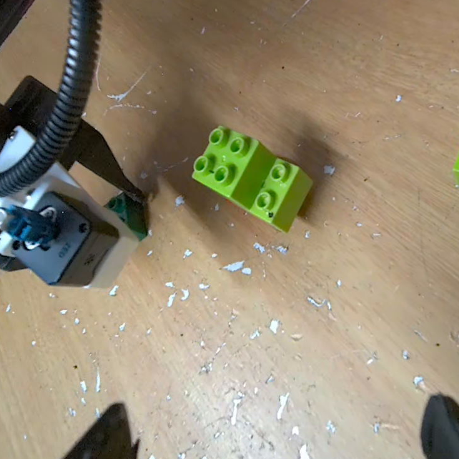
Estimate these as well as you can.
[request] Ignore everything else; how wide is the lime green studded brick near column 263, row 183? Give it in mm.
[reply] I'd say 32 millimeters.
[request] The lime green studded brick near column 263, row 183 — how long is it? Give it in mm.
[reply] About 59 millimeters.
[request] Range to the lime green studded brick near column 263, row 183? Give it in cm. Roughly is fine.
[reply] Approximately 23 centimeters.
